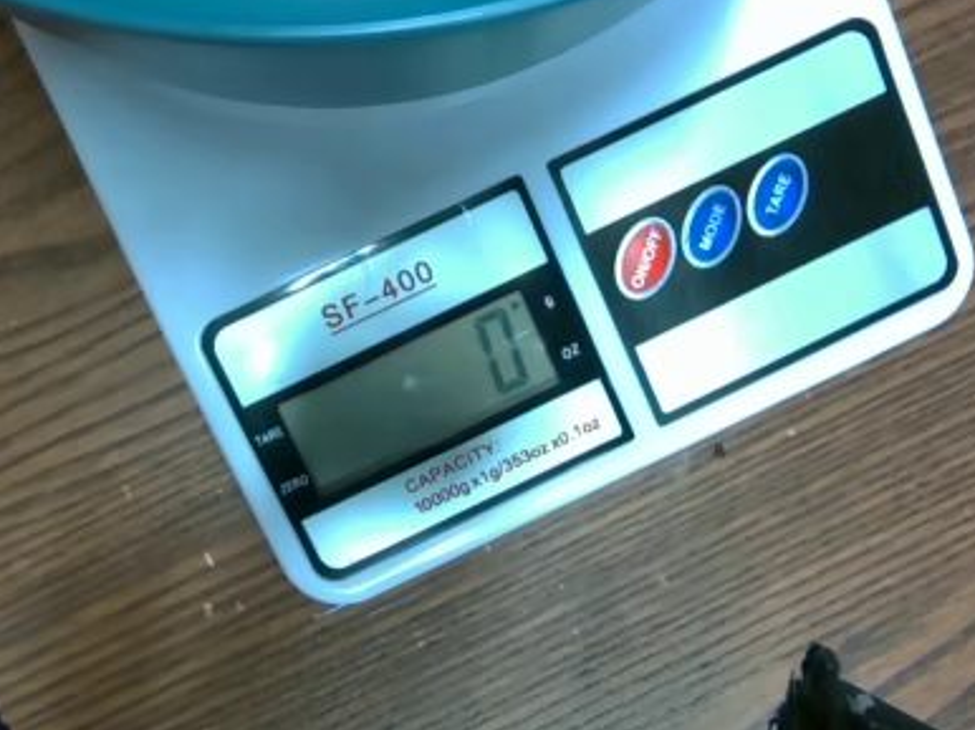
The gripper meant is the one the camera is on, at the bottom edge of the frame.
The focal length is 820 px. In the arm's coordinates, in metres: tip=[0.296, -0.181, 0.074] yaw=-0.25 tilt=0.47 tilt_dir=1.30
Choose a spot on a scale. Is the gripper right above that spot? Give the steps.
Scale: pixel (498, 281)
Where the gripper would land: (397, 598)
Error right in the picture ≈ 0.019 m
Error up in the picture ≈ 0.063 m
Picture right, in the arm's axes = (cos(yaw), sin(yaw)) = (cos(-0.25), sin(-0.25)) = (0.969, -0.247)
Picture up, in the arm's axes = (-sin(yaw), cos(yaw)) = (0.247, 0.969)
Move = error right × picture right + error up × picture up = 0.019 × (0.969, -0.247) + 0.063 × (0.247, 0.969) = (0.034, 0.056) m
New position = tip + move = (0.296, -0.181) + (0.034, 0.056) = (0.330, -0.125) m
Length of the move = √(0.034² + 0.056²) = 0.066 m
Lined up (within 0.02 m)? 0.066 ≥ 0.02, so no
